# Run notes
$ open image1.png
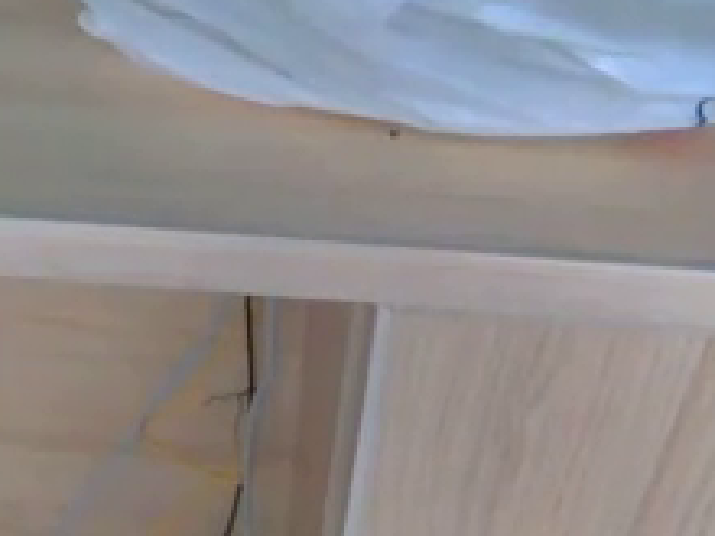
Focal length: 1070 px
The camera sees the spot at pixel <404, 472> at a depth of 12.9 inches.
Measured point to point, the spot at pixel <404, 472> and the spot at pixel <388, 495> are 0.5 inches apart.
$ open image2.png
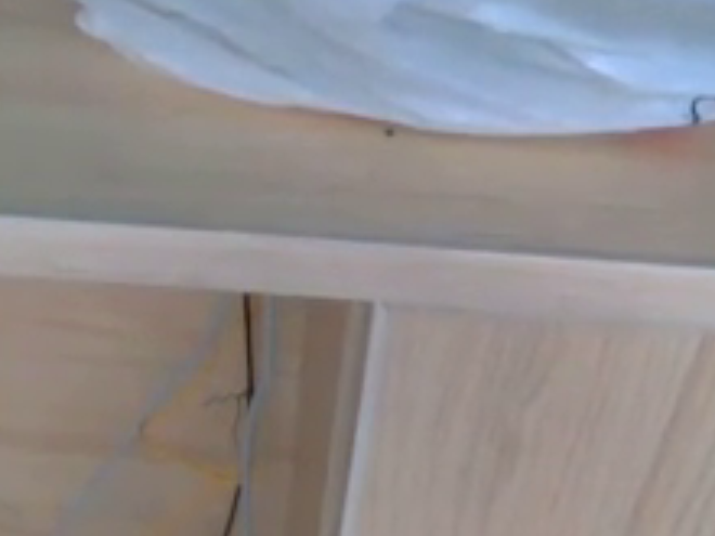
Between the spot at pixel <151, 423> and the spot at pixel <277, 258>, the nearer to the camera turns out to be the spot at pixel <277, 258>.
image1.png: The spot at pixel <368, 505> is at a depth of 13.2 inches.
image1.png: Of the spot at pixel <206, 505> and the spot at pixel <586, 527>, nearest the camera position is the spot at pixel <586, 527>.
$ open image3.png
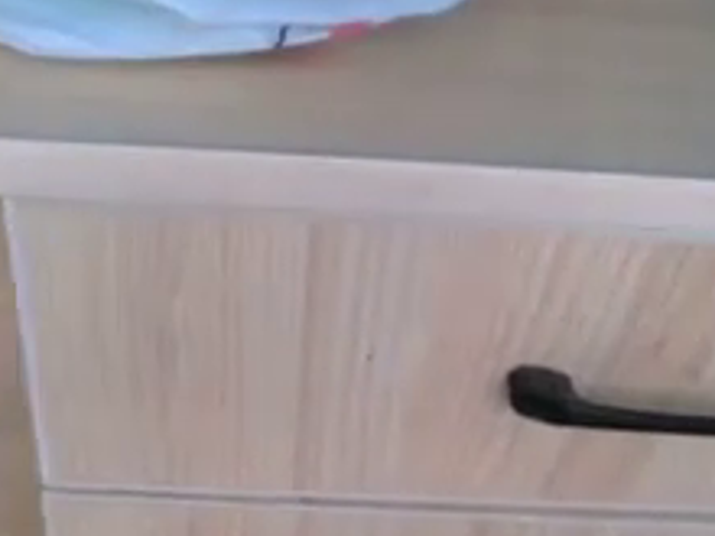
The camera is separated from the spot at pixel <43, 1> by 12.1 inches.
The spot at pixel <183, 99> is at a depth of 12.8 inches.
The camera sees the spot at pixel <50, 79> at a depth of 12.9 inches.
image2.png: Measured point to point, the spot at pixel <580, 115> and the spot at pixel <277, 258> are 3.5 inches apart.
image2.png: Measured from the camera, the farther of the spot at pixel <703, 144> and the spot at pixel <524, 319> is the spot at pixel <703, 144>.
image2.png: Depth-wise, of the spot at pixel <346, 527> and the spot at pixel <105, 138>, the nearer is the spot at pixel <105, 138>.
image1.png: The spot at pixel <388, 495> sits 13.2 inches from the camera.
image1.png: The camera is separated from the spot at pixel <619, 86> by 10.9 inches.
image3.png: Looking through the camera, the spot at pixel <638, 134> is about 13.1 inches away.
